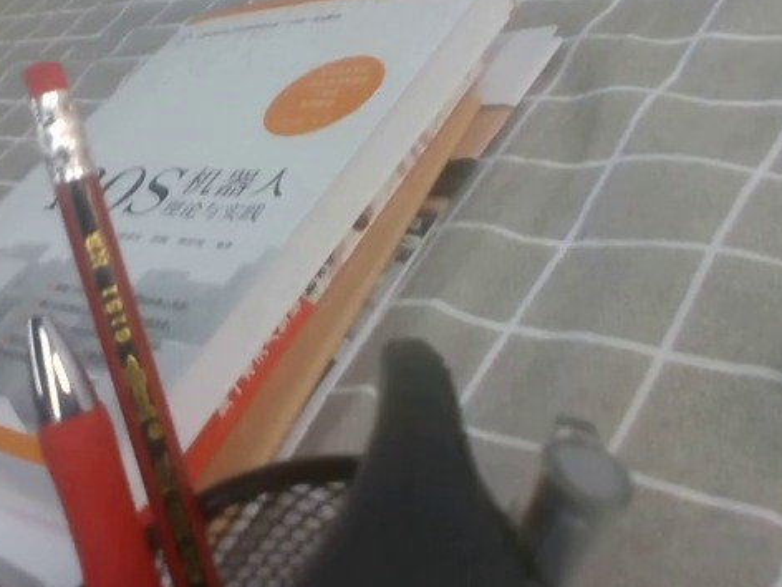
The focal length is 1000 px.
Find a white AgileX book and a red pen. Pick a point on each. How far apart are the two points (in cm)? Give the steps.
White AgileX book: at (257, 133), depth ≈ 38.6 cm
Red pen: at (77, 436), depth ≈ 15.5 cm
Difference in the image plane ≈ 7.5 cm
Depth difference = 38.6 − 15.5 = 23.1 cm
Total distance = √(difference in the image plane² + depth difference²) = √(7.5² + 23.1²) = 24.3 cm
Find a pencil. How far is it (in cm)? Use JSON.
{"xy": [73, 174], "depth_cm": 16.3}
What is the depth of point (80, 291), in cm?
35.4
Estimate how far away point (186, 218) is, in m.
0.36
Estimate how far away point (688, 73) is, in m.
0.37
